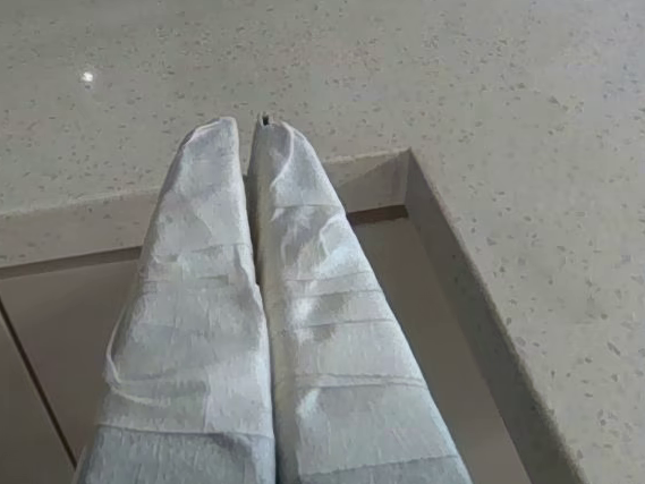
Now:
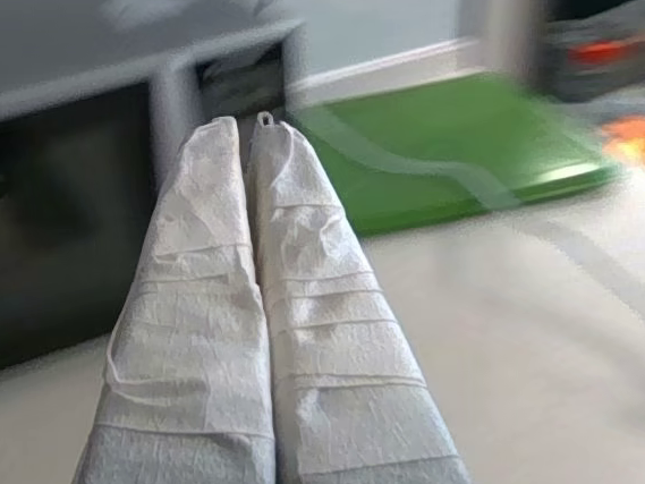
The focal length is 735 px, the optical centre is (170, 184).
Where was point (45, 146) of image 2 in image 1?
out of view
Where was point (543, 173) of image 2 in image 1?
out of view
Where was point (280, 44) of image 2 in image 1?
out of view
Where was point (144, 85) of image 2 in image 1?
out of view
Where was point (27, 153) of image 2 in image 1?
out of view
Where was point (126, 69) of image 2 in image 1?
out of view
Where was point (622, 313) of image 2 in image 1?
out of view
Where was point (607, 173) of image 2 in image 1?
out of view
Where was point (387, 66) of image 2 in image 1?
out of view
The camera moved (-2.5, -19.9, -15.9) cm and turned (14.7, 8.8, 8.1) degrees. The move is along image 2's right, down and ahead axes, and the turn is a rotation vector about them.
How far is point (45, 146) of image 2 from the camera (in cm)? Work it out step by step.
Same point in image 1: out of view, so can't triangulate
Depth by eye ~ 55.1 cm
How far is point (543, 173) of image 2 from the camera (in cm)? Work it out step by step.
Same point in image 1: out of view, so can't triangulate
Depth by eye ~ 81.9 cm
